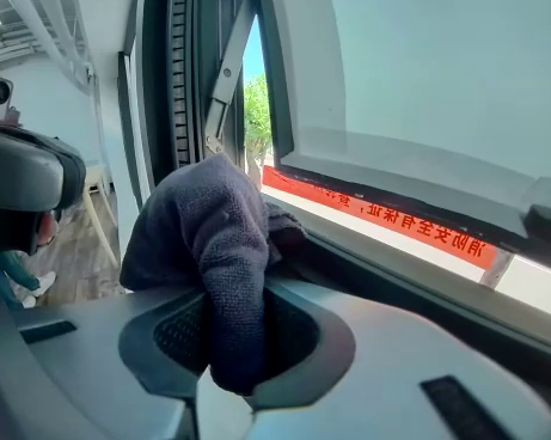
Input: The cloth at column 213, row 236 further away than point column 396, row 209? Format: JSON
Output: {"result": false}
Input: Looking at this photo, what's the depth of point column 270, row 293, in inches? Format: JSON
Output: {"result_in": 3.4}
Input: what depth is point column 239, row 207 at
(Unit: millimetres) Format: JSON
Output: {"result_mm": 85}
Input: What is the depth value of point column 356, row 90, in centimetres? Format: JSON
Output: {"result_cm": 18.8}
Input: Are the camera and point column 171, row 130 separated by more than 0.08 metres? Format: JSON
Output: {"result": true}
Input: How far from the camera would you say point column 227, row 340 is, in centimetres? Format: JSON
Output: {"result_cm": 8.4}
